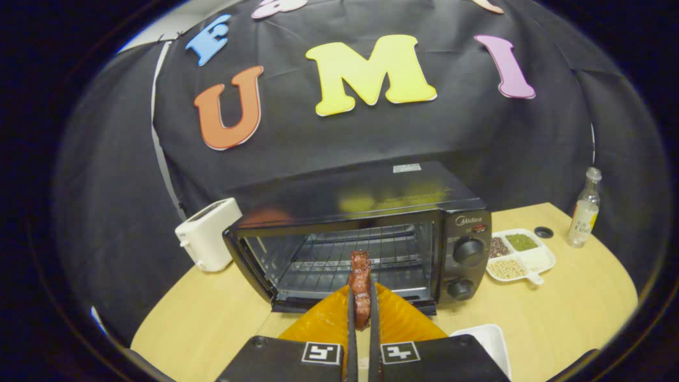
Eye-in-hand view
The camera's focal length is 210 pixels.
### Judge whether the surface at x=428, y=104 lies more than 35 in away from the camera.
nope

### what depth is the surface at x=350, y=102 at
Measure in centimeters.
around 54.5 cm

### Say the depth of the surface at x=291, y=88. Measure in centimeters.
around 55.8 cm

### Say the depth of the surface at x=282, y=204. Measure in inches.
around 12.1 in

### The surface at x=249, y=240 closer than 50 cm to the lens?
yep

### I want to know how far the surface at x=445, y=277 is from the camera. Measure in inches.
around 8.0 in

